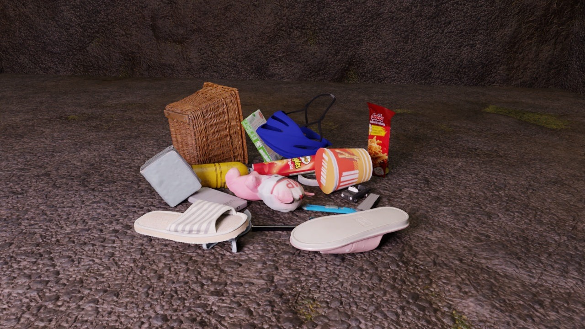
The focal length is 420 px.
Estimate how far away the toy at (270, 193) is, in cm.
103.7
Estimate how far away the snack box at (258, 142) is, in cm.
130.8
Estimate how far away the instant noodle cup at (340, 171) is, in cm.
114.4
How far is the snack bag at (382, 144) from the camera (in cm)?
127.9
